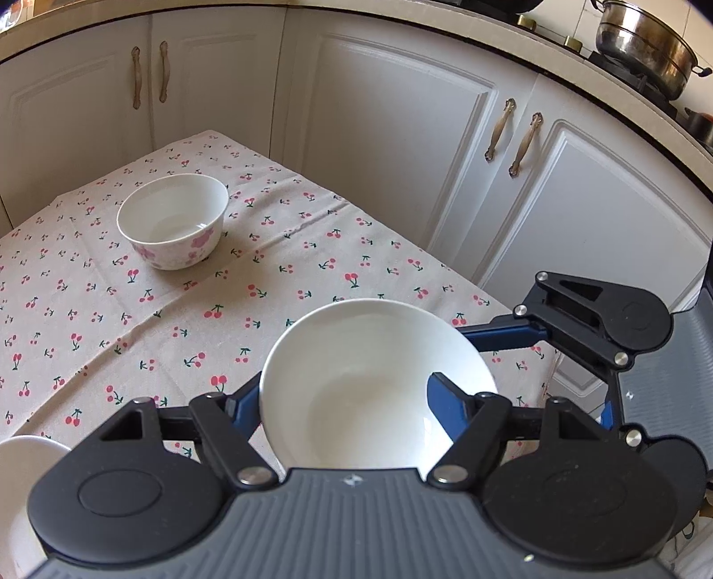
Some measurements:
real distance point (375, 189) to point (389, 389) = 725 mm
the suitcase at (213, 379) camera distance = not found
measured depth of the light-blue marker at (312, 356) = not in view
